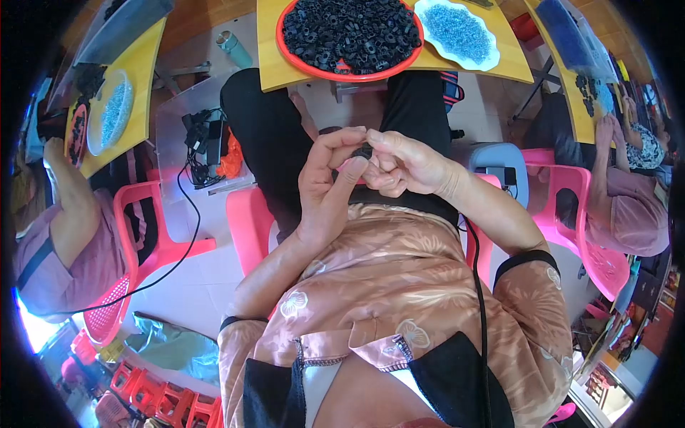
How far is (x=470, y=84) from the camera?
2.496 feet

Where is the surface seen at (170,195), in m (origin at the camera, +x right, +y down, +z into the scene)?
(-0.486, -0.061, 0.455)

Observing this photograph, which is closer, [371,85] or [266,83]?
[266,83]

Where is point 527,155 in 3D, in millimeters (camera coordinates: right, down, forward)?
(651, -227, 583)

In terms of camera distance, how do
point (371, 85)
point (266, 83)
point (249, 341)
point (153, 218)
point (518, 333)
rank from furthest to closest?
point (371, 85), point (153, 218), point (266, 83), point (249, 341), point (518, 333)

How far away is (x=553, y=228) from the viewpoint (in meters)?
0.59

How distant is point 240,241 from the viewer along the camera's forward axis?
0.34 meters

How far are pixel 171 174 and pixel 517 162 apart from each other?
3.422 feet

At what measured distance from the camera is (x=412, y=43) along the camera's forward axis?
0.26 m

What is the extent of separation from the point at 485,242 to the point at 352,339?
0.36 m

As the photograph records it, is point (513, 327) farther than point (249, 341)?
No

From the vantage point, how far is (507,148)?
21.22 inches

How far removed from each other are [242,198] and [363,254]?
209 millimetres

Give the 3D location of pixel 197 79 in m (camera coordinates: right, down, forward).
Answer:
(-0.653, -0.599, 0.648)

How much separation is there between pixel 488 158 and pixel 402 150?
1.650 feet

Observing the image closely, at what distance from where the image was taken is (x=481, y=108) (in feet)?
2.57

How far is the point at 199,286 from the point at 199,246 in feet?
0.67

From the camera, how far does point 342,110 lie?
783 millimetres

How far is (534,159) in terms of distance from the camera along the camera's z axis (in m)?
0.58

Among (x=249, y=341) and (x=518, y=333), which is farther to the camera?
(x=249, y=341)

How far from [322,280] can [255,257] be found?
0.15 meters

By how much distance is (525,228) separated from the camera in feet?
0.76

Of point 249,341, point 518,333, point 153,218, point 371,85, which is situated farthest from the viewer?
point 371,85
